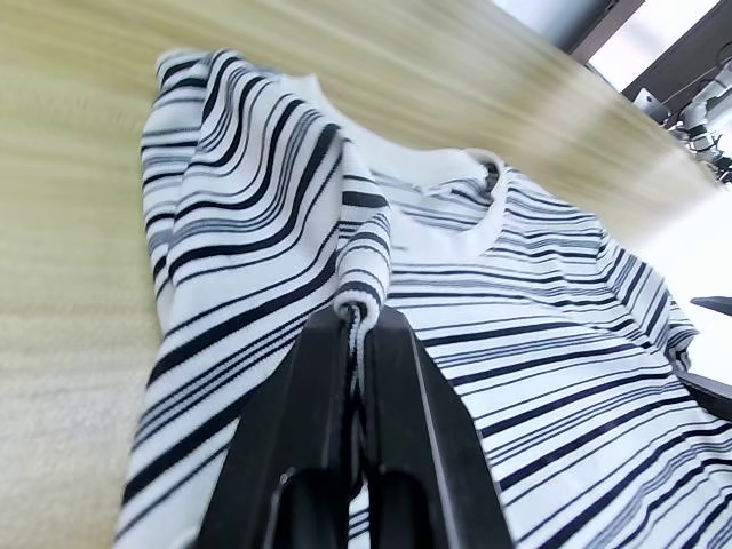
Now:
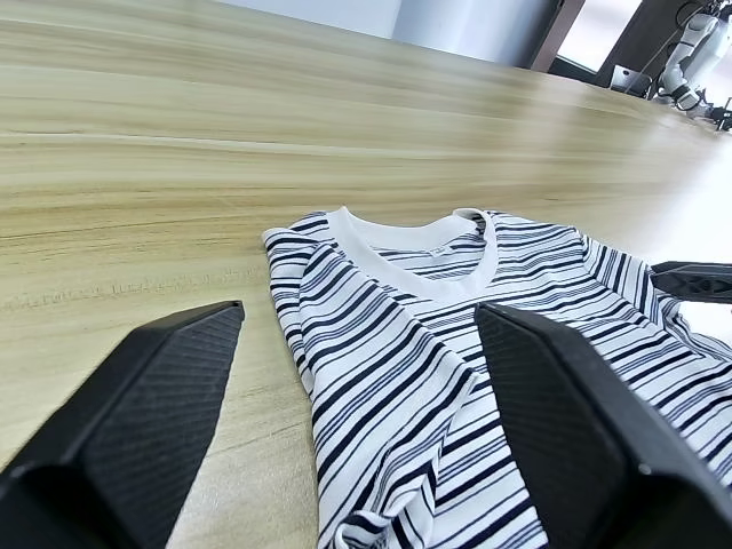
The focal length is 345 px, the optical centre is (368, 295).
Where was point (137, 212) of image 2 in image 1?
out of view
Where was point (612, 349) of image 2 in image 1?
[613, 371]
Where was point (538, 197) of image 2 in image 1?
[555, 175]
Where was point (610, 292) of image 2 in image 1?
[618, 303]
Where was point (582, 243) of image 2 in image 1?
[601, 236]
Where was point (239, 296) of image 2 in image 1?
[85, 147]
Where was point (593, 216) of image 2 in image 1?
[606, 215]
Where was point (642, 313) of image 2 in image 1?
[648, 338]
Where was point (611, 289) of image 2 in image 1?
[620, 301]
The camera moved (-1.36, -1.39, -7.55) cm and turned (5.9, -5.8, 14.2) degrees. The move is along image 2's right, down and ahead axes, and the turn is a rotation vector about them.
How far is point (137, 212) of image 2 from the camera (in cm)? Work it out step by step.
In image 1: out of view, so can't triangulate
Estimated depth ≈ 22.5 cm
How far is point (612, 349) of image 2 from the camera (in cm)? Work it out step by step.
In image 1: (613, 371)
Lens distortion: small
Without the rotation = (613, 371) rotated by (-5.9, 5.8, -14.2) degrees = (693, 342)
Disparity in x = 693 − 612 = 81 px
Pixels from centre = 693 − 368 = 325 px
Depth = (focal length × move right − pixels from centre × move ahead) / disparity = (345 × (-1.36) − 325 × (-7.55)) / 81 = (-469.2 − (-2453.75)) / 81 = 1984.55 / 81 = 24.5 cm
